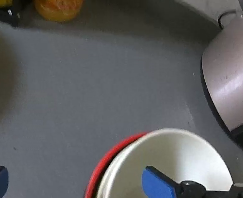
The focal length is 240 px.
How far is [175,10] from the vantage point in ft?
1.63

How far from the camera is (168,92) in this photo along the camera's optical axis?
39.8cm

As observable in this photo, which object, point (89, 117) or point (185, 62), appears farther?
point (185, 62)

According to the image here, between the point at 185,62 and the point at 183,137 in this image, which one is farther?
the point at 185,62

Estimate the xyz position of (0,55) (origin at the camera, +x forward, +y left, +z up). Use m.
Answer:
(0.297, 0.169, 0.065)

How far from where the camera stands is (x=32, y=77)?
0.30 metres

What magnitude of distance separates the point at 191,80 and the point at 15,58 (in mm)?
314

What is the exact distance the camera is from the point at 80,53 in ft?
1.17

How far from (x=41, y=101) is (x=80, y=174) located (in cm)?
10.7

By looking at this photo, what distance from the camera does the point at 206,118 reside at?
0.41m

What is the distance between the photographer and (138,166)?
21.3 cm

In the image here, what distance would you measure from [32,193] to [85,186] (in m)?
0.07

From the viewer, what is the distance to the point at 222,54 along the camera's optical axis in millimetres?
381

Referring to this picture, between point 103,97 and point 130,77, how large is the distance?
2.57 inches

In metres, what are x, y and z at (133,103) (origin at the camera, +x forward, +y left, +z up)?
(0.355, -0.019, -0.007)

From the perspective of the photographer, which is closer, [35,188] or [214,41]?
[35,188]

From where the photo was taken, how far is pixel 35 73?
0.31 metres

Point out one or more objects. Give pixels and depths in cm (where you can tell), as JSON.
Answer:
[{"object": "white bowl", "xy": [163, 164]}, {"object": "red bowl", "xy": [94, 177]}, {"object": "bench", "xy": [65, 78], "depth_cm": 32.4}]
